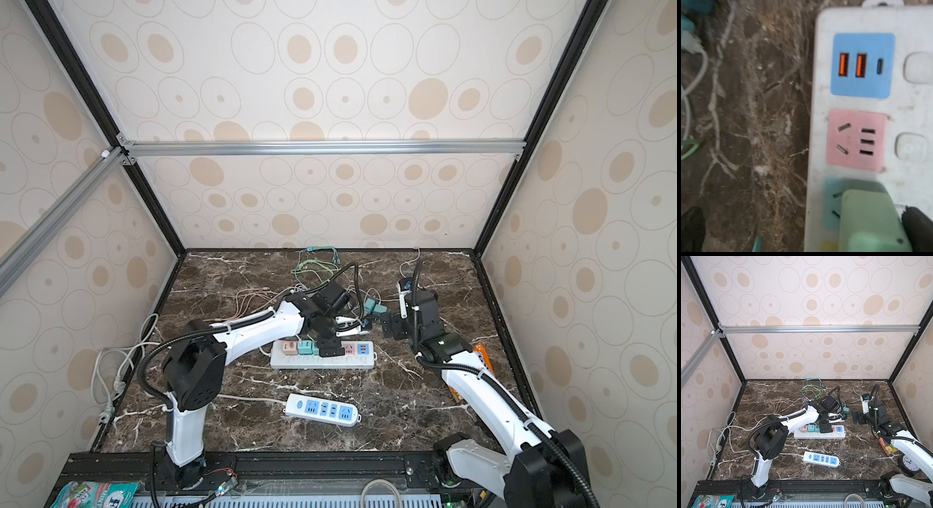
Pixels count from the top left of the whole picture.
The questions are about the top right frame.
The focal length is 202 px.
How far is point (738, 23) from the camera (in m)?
0.167
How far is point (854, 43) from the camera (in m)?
0.117
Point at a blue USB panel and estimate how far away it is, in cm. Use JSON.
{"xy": [862, 64], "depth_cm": 11.7}
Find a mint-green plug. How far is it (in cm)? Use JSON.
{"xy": [871, 222], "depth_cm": 8.6}
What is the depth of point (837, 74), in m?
0.122
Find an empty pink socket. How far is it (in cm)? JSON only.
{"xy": [856, 141], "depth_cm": 12.3}
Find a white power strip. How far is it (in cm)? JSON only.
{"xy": [924, 109], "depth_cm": 11.1}
